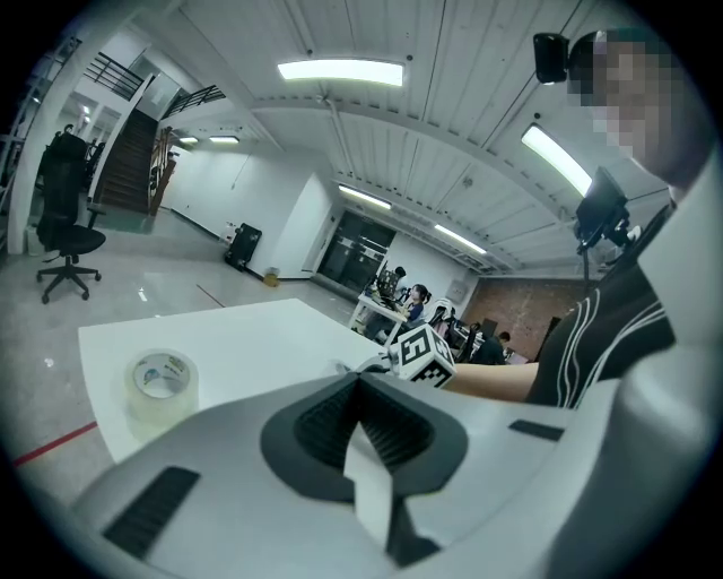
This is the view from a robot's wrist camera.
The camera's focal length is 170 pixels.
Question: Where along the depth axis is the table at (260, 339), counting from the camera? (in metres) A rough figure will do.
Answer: ~0.4 metres

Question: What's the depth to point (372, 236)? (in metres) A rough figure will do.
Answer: ~4.0 metres

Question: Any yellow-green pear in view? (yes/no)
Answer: No

